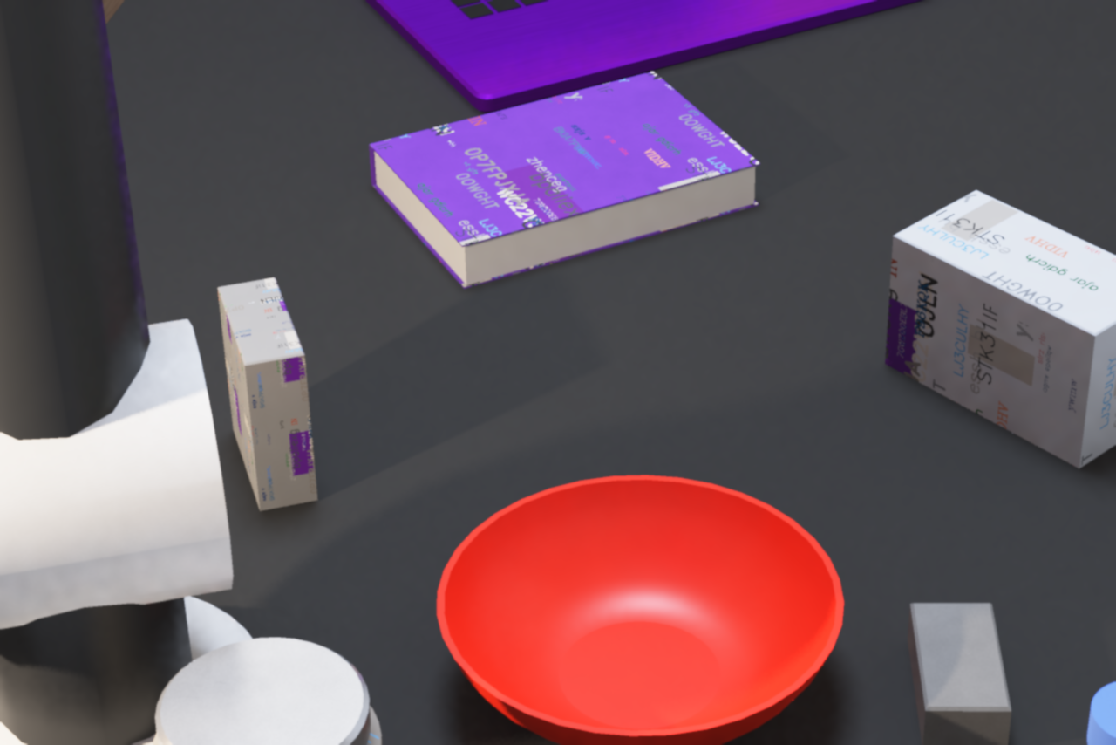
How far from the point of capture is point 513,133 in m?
1.427

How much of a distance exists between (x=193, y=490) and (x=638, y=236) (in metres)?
0.494

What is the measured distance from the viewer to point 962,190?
1.418 m

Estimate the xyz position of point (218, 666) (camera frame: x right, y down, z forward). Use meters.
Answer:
(-0.126, 0.109, 0.947)

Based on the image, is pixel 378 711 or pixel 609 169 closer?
pixel 378 711

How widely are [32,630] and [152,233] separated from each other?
1.514ft

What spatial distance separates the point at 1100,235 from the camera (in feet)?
4.513

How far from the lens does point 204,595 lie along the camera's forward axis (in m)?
1.139

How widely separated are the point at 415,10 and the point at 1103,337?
579 millimetres

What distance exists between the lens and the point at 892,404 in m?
1.250

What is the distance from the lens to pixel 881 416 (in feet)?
4.074

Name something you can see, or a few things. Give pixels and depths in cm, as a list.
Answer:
- block (958, 674): 105.2 cm
- bowl (640, 611): 111.7 cm

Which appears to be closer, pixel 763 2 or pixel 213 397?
pixel 213 397

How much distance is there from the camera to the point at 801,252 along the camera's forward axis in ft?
4.486

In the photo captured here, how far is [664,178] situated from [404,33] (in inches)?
10.48

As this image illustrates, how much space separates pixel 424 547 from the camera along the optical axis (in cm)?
116.4

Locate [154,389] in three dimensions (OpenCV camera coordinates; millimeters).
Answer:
(-149, 6, 941)

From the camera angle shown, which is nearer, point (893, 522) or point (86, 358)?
point (86, 358)
